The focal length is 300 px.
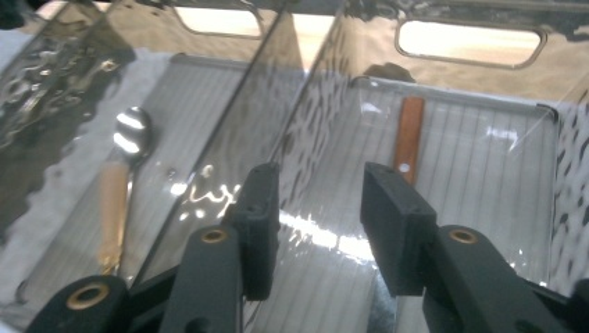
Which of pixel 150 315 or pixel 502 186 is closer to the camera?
pixel 150 315

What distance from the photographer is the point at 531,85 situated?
0.670ft

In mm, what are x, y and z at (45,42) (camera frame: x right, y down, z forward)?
(-209, -105, 252)

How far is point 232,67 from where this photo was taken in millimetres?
294

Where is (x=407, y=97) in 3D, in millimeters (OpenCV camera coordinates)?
(85, -52, 226)

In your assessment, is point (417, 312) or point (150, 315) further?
point (417, 312)

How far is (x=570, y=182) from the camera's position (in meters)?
0.171

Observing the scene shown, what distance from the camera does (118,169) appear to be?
0.793 ft

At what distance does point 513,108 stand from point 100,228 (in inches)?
12.87

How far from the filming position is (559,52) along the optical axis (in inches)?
7.09

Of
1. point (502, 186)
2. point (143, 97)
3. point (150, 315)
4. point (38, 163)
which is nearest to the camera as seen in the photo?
point (150, 315)

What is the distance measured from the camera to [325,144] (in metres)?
0.229

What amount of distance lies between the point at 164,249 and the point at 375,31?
195 mm

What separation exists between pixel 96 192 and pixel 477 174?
0.976 feet

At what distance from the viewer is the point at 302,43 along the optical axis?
0.790 feet

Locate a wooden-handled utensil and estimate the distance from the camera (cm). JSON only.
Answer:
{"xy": [409, 135], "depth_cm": 21.0}

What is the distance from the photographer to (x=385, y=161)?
218 millimetres

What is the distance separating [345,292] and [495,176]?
0.408 ft
